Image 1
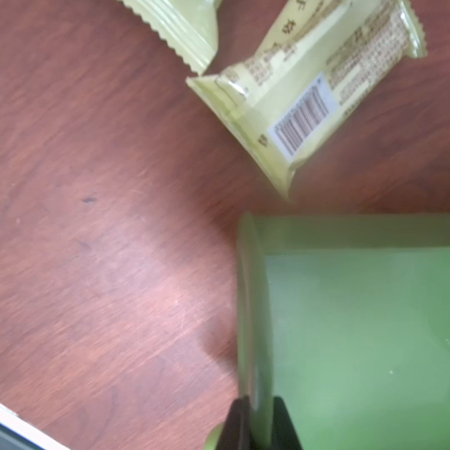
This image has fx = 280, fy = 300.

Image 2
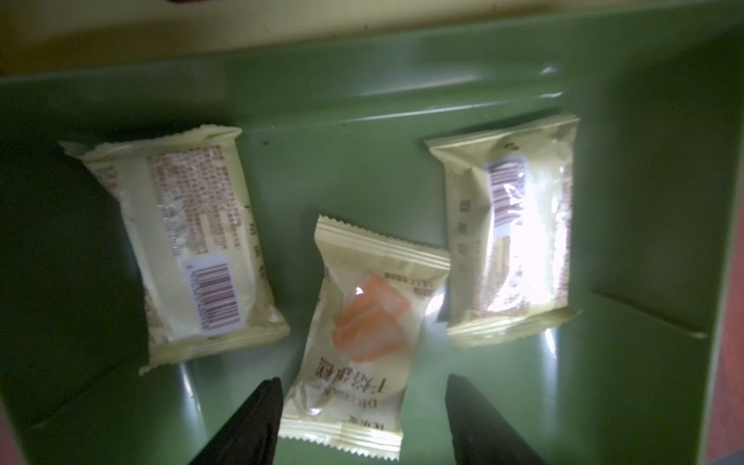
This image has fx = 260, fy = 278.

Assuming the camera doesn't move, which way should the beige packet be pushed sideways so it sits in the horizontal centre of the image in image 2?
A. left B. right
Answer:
B
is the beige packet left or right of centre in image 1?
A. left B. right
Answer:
B
